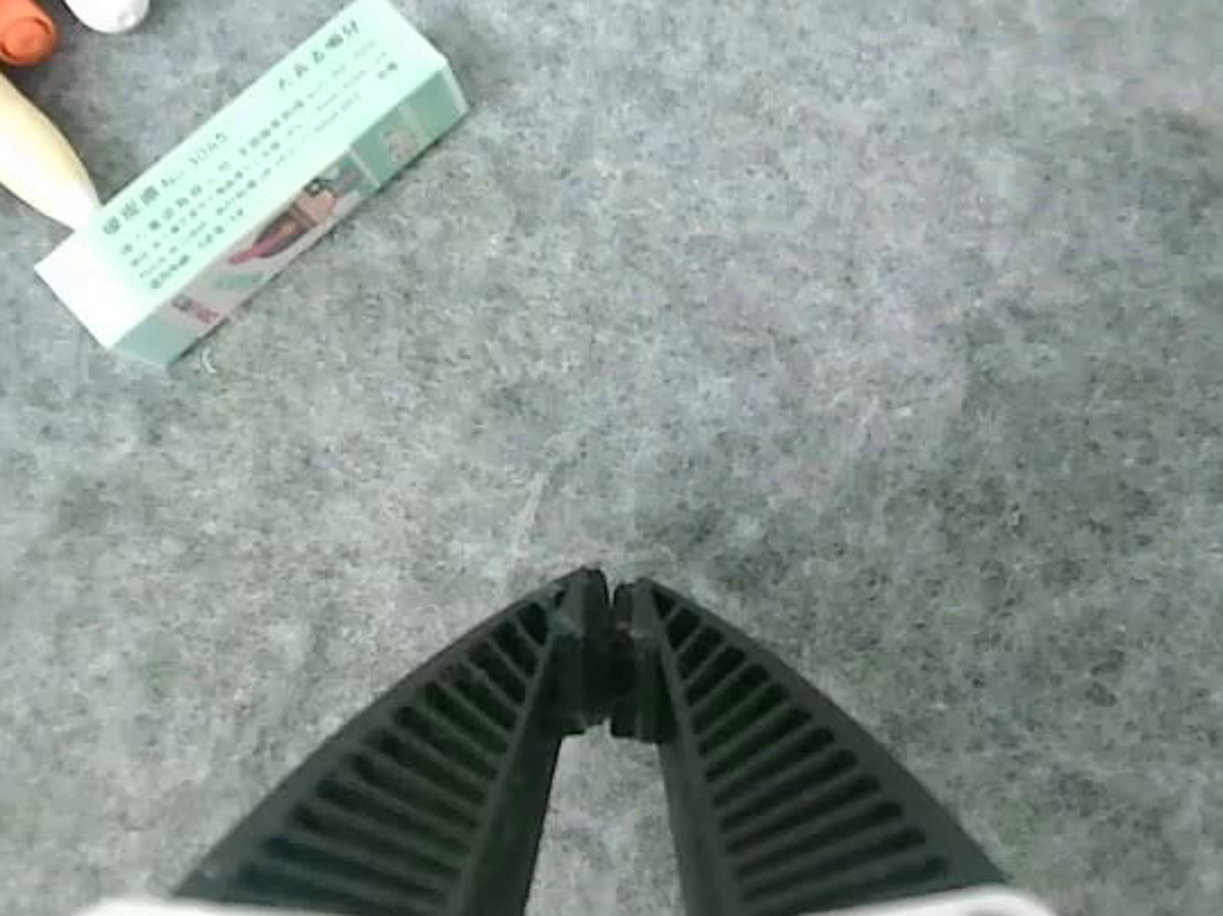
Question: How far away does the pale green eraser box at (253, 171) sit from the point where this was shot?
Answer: 13.4 cm.

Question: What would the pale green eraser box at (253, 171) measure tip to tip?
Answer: 5.8 cm.

